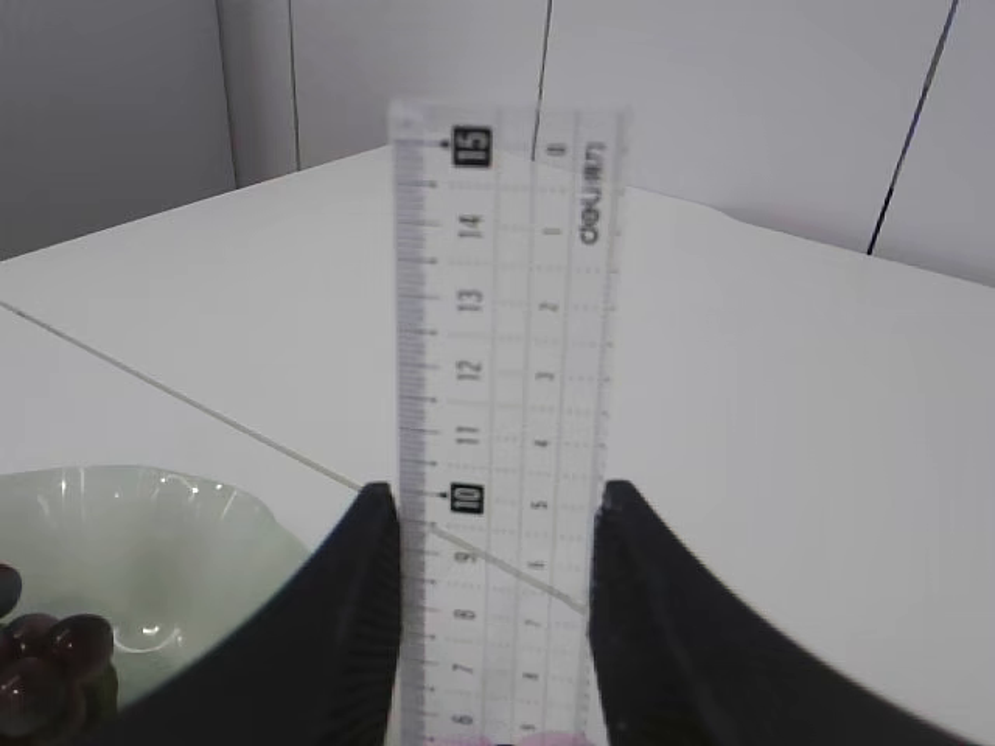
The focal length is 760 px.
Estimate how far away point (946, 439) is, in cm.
48.7
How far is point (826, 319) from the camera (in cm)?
62.4
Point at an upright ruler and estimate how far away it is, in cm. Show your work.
Location: (504, 389)
Edges: (397, 423), (603, 423)
Span in the image = 603 - 397 = 206 px
True span ≈ 2.9 cm
Distance = focal length × true span / span in the image = 760 × 2.9 / 206 = 10.7 cm
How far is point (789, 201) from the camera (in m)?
0.814
